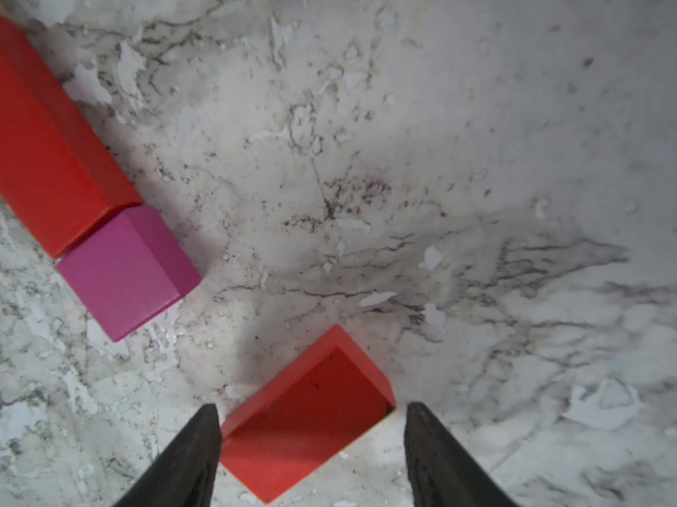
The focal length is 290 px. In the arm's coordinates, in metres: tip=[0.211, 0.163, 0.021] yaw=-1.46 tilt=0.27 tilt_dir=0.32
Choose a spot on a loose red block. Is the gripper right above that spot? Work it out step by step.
Loose red block: at (292, 449)
Where the gripper would land: (306, 419)
Gap right in the image ≈ -0.004 m
Gap up in the image ≈ -0.012 m
Image right, in the arm's axes = (cos(yaw), sin(yaw)) = (cos(-1.46), sin(-1.46)) = (0.111, -0.994)
Image up, in the arm's axes = (-sin(yaw), cos(yaw)) = (0.994, 0.111)
Move = gap right × image right + gap up × image up = -0.004 × (0.111, -0.994) + (-0.012) × (0.994, 0.111) = (-0.012, 0.003) m
Target = tip + move = (0.211, 0.163) + (-0.012, 0.003) = (0.199, 0.166) m
Distance to move = √((-0.012)² + 0.003²) = 0.012 m
Lined up (within 0.02 m)? 0.012 < 0.02, so yes
